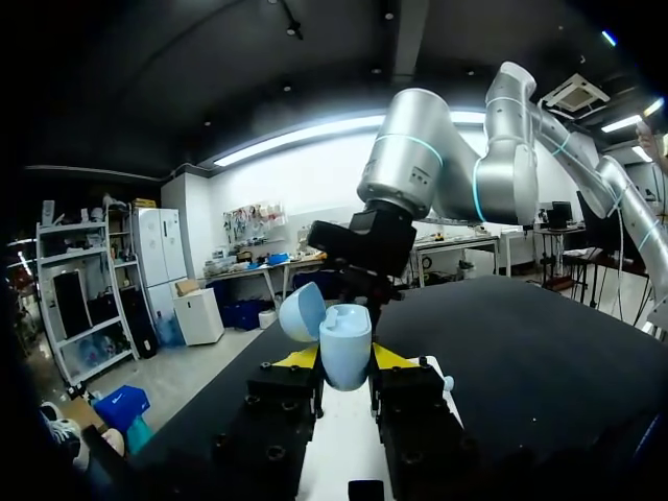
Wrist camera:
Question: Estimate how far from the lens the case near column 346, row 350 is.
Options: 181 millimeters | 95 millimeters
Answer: 95 millimeters

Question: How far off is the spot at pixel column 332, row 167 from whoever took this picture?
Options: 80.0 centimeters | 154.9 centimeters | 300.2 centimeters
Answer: 300.2 centimeters

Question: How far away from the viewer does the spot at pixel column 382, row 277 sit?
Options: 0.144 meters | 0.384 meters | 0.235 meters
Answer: 0.235 meters

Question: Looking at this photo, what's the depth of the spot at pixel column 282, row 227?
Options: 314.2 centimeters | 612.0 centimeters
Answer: 314.2 centimeters

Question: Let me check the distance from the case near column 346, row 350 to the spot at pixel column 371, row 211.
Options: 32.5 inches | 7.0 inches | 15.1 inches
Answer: 7.0 inches

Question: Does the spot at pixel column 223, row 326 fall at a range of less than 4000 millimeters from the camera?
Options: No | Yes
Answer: Yes

